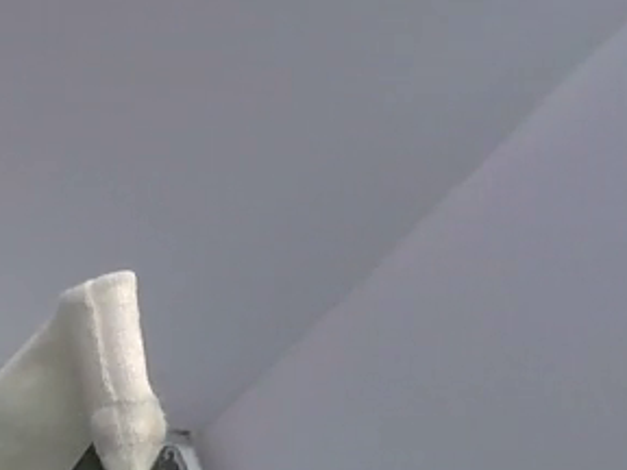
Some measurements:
1. What's the range from the camera to the point at x=203, y=397?
(A) 22.5 inches
(B) 45.2 inches
B
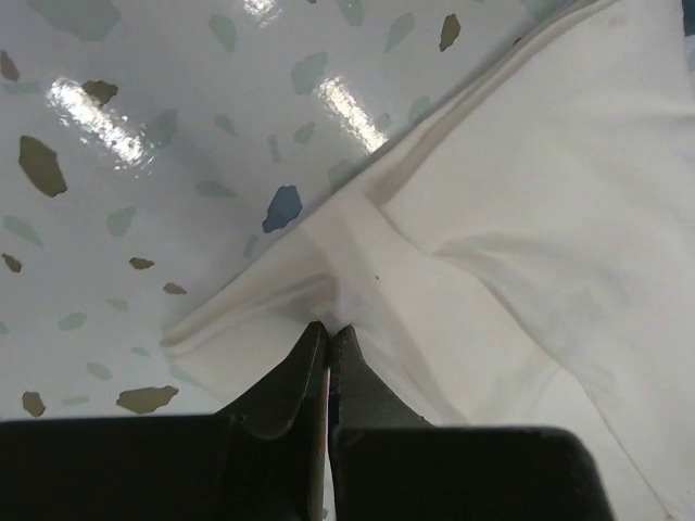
2. What's the range from the camera to the point at x=585, y=37?
(A) 9.6 inches
(B) 6.5 inches
(C) 4.5 inches
B
